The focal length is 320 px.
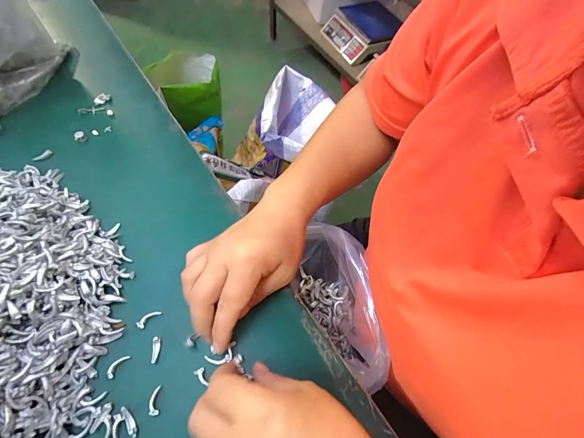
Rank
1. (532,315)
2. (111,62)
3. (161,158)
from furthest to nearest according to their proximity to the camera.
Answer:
(111,62) → (161,158) → (532,315)

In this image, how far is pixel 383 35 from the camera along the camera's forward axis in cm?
121.5

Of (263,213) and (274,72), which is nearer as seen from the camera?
(263,213)

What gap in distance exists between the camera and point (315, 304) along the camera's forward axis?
14.79 inches

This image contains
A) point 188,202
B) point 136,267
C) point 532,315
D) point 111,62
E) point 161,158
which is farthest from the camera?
point 111,62

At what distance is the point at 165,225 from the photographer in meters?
0.330

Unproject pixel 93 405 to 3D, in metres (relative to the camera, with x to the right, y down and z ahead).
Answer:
(-0.151, 0.141, 0.242)

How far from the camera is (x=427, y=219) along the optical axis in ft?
0.710

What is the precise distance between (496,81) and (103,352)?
336 millimetres

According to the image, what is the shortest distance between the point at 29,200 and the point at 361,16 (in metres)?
1.295

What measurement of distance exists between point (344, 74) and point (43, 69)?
1081 millimetres

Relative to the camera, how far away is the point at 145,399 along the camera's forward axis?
0.248m

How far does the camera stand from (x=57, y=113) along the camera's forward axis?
40.6 cm

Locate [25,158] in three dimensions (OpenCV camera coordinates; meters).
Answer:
(-0.302, -0.069, 0.363)

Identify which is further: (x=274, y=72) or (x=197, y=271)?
(x=274, y=72)

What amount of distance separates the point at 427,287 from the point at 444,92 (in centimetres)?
12.4

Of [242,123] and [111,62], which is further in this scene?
[242,123]

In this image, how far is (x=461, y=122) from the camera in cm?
19.2

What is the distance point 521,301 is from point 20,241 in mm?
361

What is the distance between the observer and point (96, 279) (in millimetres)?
283

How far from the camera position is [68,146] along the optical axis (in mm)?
377

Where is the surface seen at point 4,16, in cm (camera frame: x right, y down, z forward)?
(-33.4, -23.6, 37.1)

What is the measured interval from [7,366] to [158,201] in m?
0.182
